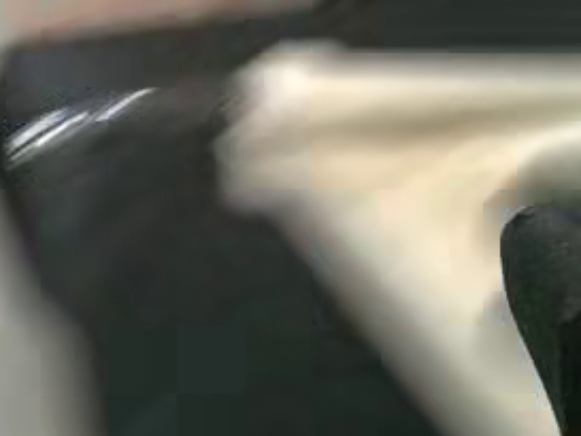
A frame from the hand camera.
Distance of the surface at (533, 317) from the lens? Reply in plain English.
The surface at (533, 317) is at a depth of 10 cm.
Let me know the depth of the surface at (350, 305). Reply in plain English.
From where the picture was taken, the surface at (350, 305) is about 43 cm away.
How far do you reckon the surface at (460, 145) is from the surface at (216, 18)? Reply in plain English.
In the real scene, the surface at (460, 145) and the surface at (216, 18) are separated by 40 cm, point to point.
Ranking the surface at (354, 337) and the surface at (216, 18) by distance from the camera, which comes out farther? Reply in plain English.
Depth comparison of the surface at (354, 337) and the surface at (216, 18): the farther is the surface at (216, 18).
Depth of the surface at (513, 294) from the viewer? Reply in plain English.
Relative to the camera, the surface at (513, 294) sits at a depth of 11 cm.
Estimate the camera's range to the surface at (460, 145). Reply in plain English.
The camera is separated from the surface at (460, 145) by 53 cm.
